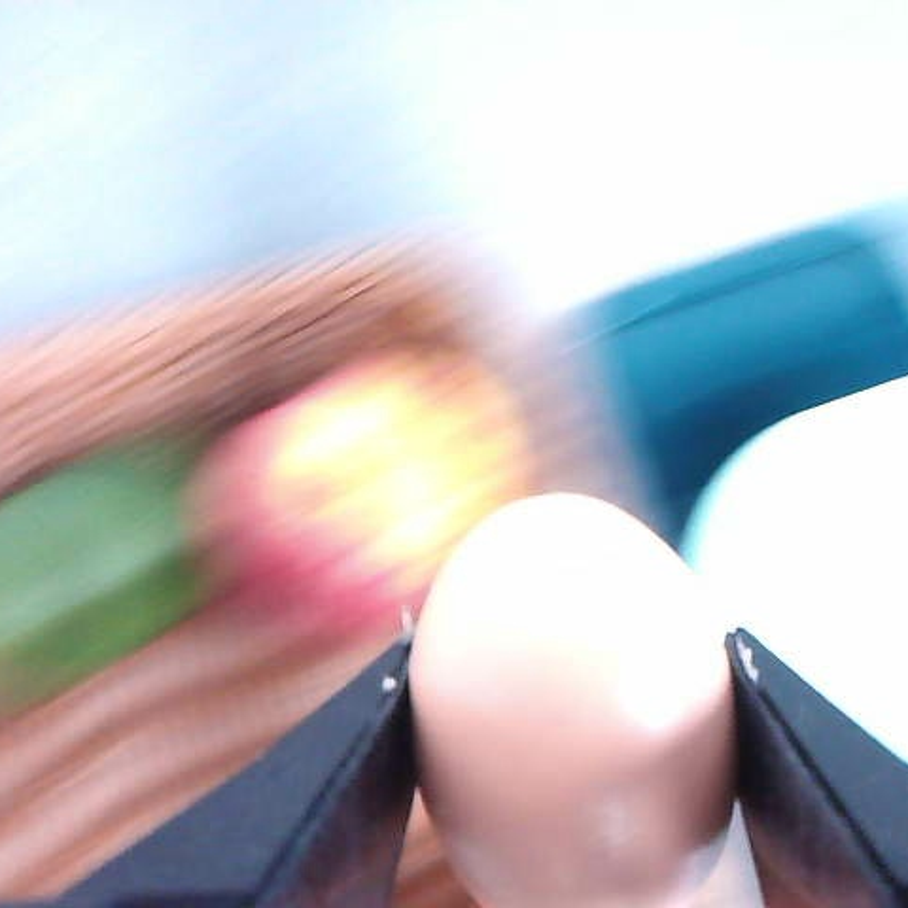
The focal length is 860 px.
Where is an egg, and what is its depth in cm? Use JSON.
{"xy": [572, 708], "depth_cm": 9.6}
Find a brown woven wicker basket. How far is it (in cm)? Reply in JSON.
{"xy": [80, 774], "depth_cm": 25.6}
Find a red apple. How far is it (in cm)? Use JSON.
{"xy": [337, 500], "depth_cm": 22.5}
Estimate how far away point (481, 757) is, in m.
0.098
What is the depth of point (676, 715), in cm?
9.8
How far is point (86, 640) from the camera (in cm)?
23.4
